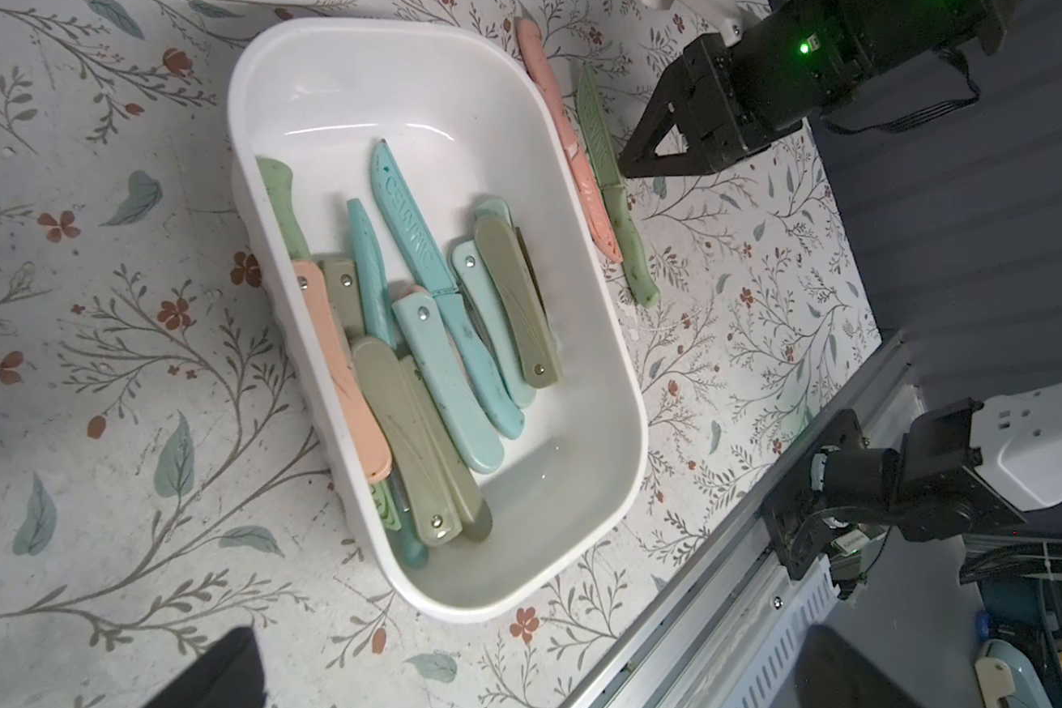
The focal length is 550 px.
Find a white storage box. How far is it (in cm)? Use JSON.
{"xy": [335, 86], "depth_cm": 26.4}
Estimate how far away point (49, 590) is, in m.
0.195
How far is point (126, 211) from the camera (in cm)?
22.8
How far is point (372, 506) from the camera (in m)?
0.206
